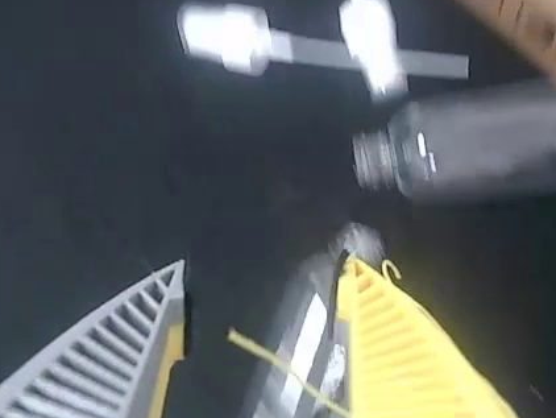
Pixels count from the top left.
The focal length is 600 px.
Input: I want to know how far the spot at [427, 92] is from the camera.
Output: Approximately 10.6 in
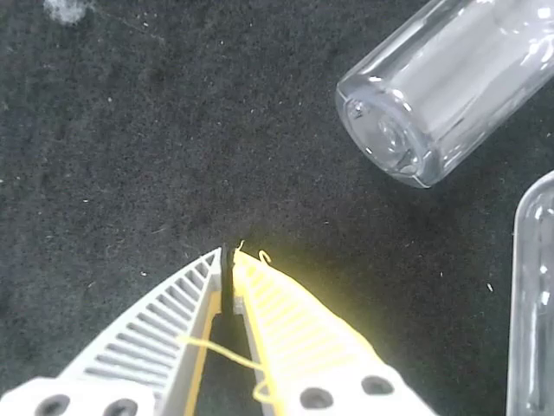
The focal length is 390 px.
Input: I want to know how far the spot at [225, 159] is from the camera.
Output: Approximately 5.4 in
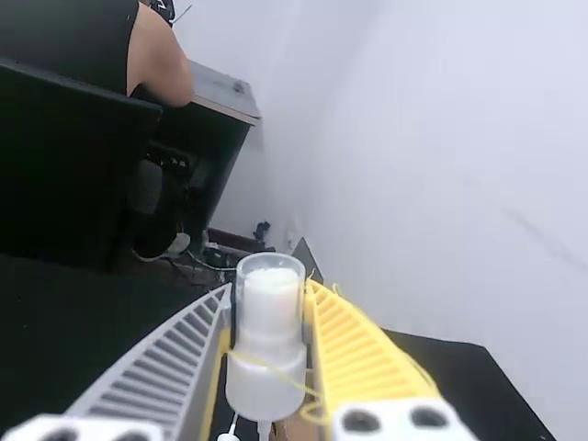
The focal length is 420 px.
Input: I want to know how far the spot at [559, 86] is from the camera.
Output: Approximately 32.0 in
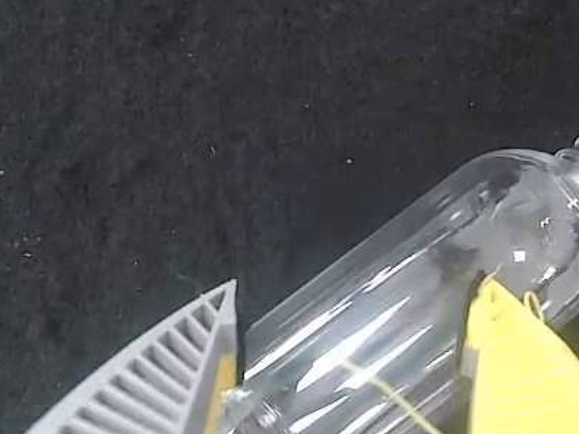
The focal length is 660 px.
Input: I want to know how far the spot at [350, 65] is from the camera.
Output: Approximately 6.7 in
